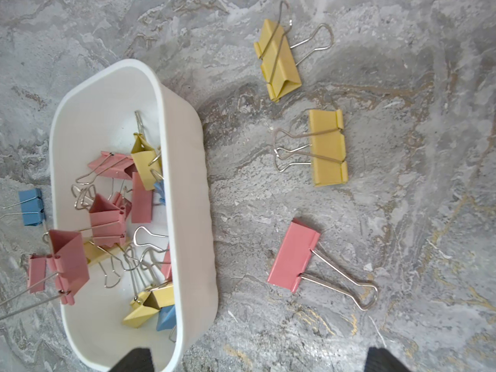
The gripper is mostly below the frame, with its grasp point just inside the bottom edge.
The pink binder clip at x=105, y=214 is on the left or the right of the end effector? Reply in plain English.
Relative to the gripper, the pink binder clip at x=105, y=214 is on the left.
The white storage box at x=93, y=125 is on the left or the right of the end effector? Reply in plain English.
Relative to the gripper, the white storage box at x=93, y=125 is on the left.
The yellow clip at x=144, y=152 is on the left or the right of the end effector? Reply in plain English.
Relative to the gripper, the yellow clip at x=144, y=152 is on the left.
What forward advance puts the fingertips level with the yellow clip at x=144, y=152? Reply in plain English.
Only counting the approach direction, the yellow clip at x=144, y=152 is forward of the fingertip plane by 6.4 in.
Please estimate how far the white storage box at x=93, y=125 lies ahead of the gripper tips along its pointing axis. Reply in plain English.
To be level with the white storage box at x=93, y=125, the gripper must still advance 9.0 in.
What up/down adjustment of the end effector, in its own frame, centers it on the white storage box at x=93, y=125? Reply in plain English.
The gripper's vertical error to the white storage box at x=93, y=125, expressed in its own frame, is 1.7 in up.
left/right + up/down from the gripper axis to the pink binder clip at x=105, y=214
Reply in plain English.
To line the gripper up with the pink binder clip at x=105, y=214 in its own frame, it should move 6.2 in left and 1.0 in down.
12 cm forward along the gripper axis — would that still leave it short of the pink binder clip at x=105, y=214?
Yep
